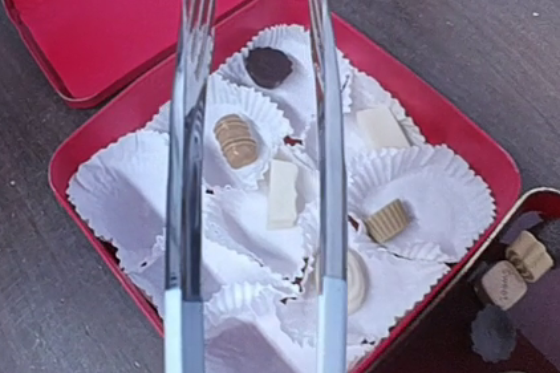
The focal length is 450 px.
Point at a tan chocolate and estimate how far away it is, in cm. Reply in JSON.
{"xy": [390, 221], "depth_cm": 23.3}
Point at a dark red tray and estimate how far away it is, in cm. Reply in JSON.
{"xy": [133, 108], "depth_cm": 24.8}
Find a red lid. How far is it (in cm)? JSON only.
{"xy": [96, 9], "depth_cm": 34.1}
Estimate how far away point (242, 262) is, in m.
0.230
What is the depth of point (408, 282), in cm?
21.6
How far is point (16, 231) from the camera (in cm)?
27.3
